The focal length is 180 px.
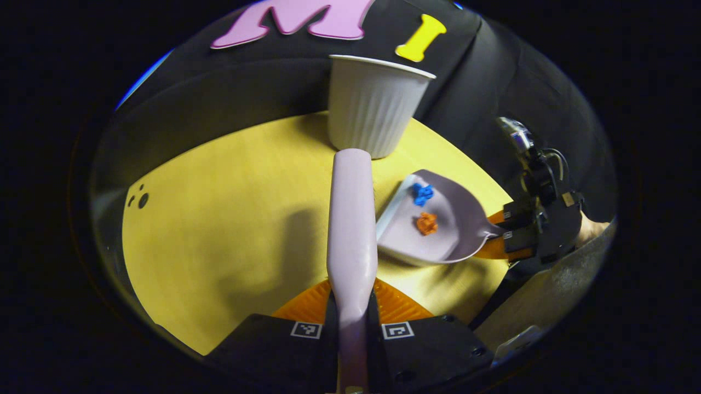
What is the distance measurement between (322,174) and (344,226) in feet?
0.845

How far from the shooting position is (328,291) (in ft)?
0.381

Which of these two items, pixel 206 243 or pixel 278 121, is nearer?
pixel 206 243

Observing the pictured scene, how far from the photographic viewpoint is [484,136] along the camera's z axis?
1.999 feet

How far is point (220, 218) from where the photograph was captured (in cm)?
26.5

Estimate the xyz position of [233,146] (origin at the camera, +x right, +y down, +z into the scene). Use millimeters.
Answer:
(-306, -161, 371)

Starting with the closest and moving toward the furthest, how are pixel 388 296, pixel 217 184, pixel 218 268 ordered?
pixel 388 296 → pixel 218 268 → pixel 217 184

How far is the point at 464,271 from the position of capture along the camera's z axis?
0.270m

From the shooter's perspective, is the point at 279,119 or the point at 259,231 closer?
the point at 259,231

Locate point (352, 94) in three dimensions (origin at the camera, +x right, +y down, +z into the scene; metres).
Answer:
(0.006, -0.222, 0.270)

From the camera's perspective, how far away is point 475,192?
41.2 cm

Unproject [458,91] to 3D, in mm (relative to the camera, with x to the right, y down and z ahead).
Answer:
(525, -594, 554)

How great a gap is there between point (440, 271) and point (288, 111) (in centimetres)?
60.0

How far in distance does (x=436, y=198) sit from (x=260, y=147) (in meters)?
0.439

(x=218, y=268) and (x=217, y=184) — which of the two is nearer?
(x=218, y=268)

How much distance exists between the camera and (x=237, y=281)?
211 millimetres

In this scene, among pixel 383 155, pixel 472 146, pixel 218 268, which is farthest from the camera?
pixel 472 146

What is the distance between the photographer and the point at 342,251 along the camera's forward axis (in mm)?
117

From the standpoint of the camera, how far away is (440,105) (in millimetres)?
678

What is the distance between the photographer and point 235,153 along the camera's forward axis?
0.361 m

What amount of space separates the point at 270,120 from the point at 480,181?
69.6cm

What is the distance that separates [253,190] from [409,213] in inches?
12.48

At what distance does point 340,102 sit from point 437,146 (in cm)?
38.6
